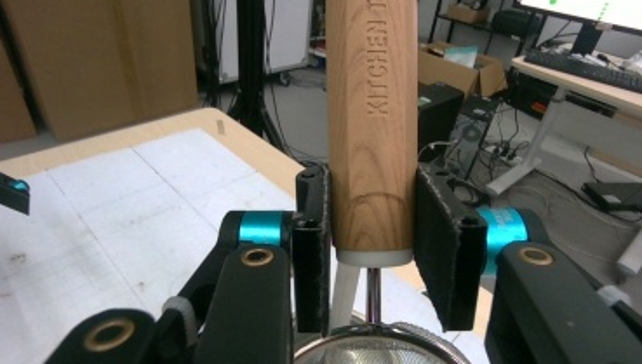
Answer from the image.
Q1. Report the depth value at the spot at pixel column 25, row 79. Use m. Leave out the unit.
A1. 1.622

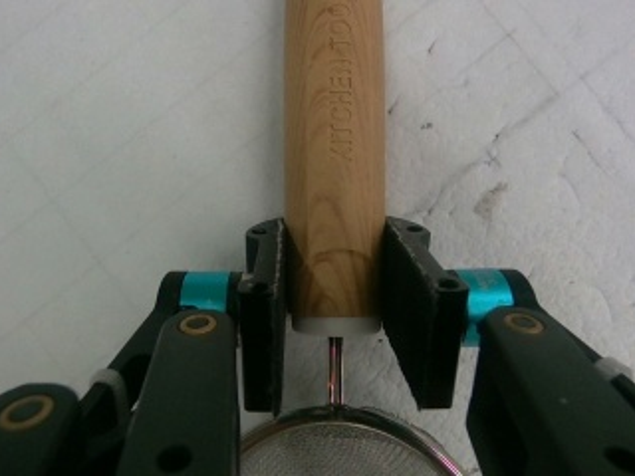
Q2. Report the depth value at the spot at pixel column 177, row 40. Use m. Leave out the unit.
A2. 0.107

